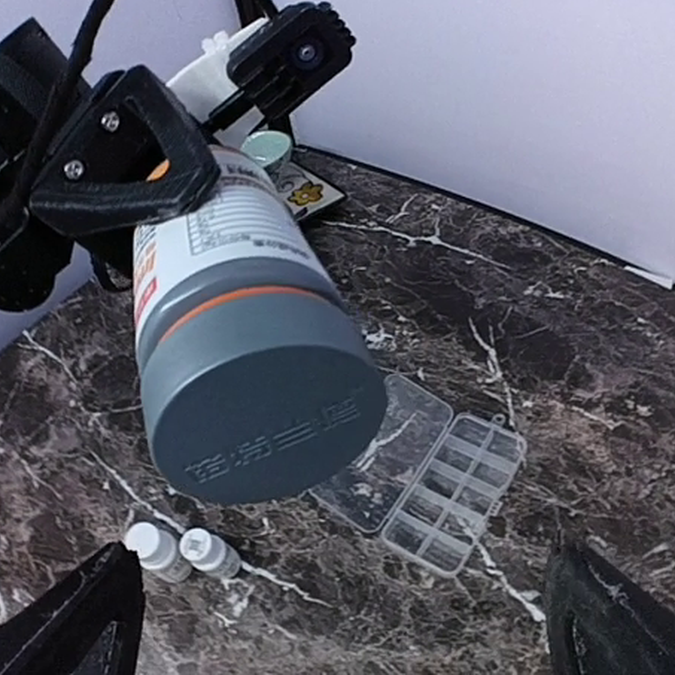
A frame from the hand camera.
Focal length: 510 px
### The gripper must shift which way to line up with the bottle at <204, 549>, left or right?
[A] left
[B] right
[A]

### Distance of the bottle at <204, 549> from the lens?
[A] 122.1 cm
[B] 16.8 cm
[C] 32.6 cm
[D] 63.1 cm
[C]

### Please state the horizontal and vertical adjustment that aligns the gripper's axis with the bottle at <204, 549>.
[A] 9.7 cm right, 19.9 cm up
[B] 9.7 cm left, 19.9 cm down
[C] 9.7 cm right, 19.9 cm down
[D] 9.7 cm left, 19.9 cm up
[B]

